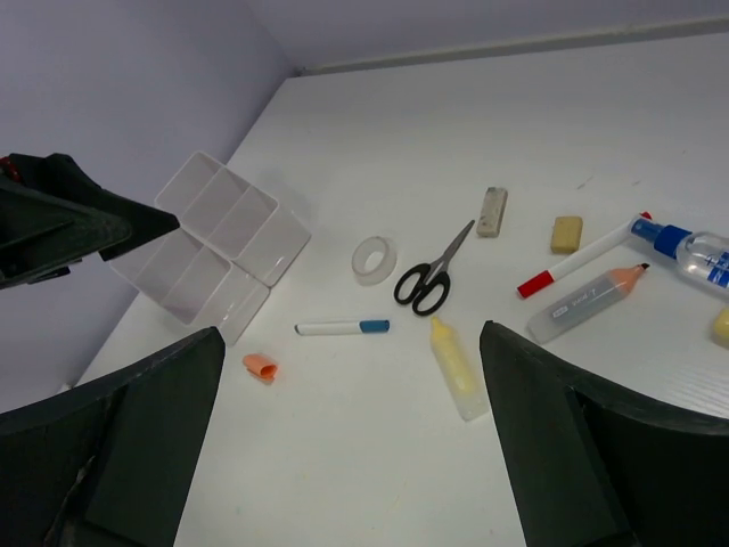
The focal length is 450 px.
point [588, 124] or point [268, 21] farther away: point [268, 21]
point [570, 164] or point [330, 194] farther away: point [330, 194]
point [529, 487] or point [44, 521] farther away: point [529, 487]
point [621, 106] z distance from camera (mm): 440
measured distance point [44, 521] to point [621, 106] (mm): 520
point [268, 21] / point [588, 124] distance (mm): 645
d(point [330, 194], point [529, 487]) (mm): 547
